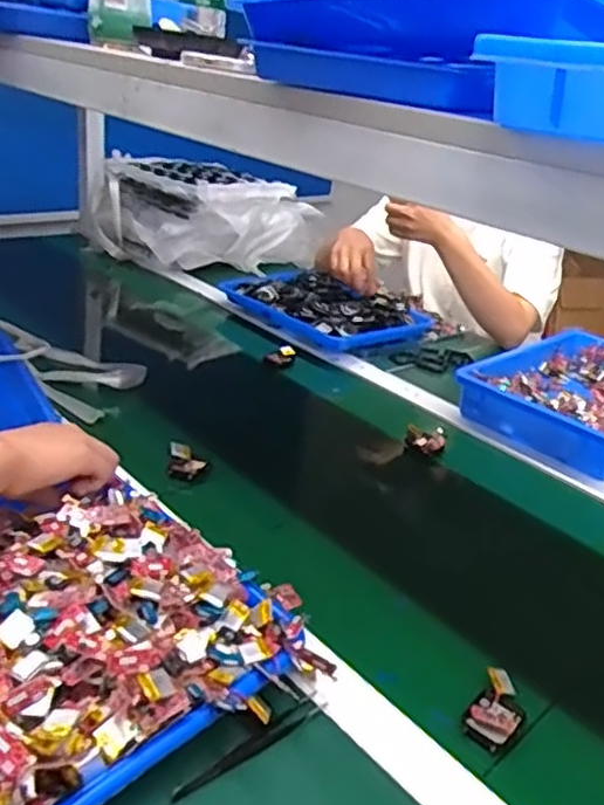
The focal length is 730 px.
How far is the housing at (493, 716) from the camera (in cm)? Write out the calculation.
Endpoints: (507, 673), (472, 739)
Physical span ≈ 5.5 cm
Span in pixels = √((507 − 472)² + (739 − 673)²) = 75 px
Depth = focal length × physical span ÷ span in pixels = 730 × 5.5 ÷ 75 = 53.5 cm
